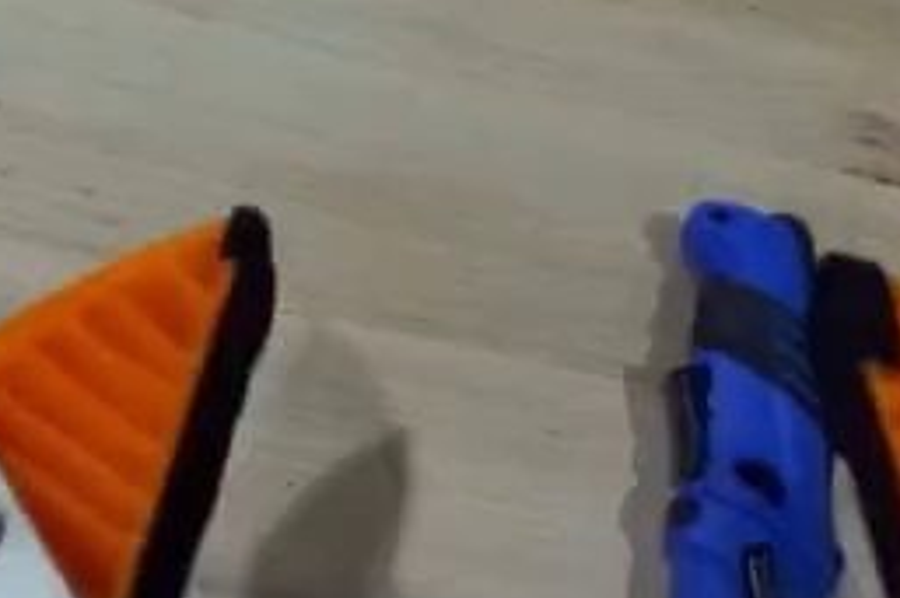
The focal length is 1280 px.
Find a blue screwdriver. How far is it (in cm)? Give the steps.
Location: (747, 512)
Endpoints: (670, 526), (831, 526)
Span in the image = 831 - 670 = 161 px
Physical span ~ 4.7 cm
Depth = focal length * physical span / span in the image = 1280 * 4.7 / 161 = 37.4 cm
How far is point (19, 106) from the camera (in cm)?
41.3
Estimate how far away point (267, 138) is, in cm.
42.3
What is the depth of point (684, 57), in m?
0.459
